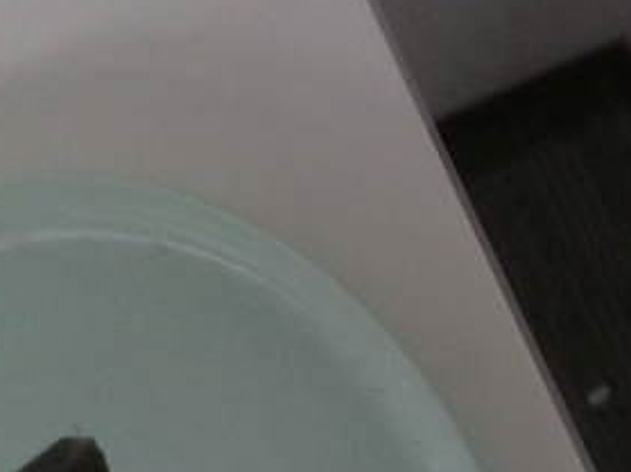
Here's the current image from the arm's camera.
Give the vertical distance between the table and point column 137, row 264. 0.0 centimetres
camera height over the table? 20.3 centimetres
